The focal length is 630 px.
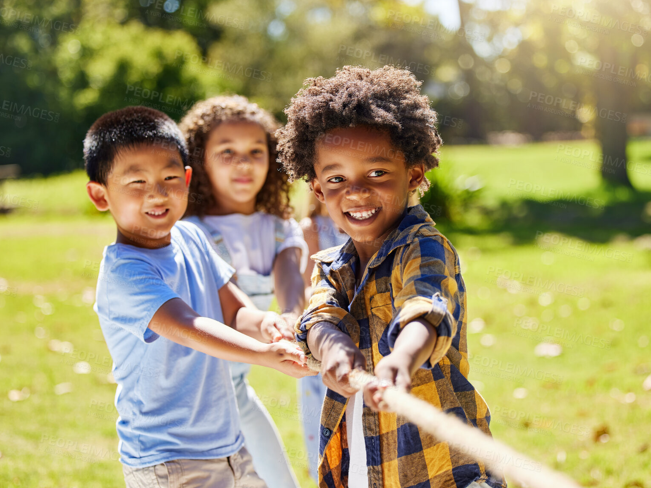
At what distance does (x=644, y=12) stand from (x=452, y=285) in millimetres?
13738

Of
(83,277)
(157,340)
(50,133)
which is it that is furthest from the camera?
(50,133)

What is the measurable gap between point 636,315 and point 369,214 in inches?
221

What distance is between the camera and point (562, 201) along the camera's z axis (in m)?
13.5

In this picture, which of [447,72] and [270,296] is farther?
[447,72]

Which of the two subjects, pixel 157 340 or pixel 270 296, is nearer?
pixel 157 340

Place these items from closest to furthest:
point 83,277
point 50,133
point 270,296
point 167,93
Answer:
point 270,296
point 83,277
point 167,93
point 50,133

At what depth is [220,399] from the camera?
2.36m

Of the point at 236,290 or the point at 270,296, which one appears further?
the point at 270,296

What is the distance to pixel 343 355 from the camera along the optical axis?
158 cm

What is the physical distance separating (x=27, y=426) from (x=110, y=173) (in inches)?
122

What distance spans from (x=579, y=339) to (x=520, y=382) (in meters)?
1.18

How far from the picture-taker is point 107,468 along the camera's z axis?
4.03m

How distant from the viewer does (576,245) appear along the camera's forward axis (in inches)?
390

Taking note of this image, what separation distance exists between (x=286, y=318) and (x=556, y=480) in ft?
5.27

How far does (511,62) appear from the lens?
24.8 metres

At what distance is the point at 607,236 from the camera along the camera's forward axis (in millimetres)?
10519

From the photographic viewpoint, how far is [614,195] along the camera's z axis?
1360cm

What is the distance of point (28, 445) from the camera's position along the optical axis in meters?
4.30

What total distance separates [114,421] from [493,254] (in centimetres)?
636

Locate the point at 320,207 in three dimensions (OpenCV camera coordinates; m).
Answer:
(-0.03, -0.22, 3.75)

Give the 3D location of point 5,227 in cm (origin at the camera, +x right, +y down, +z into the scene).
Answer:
(-663, -33, 1328)

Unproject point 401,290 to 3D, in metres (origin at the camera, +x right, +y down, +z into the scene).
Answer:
(0.20, 0.12, 1.64)
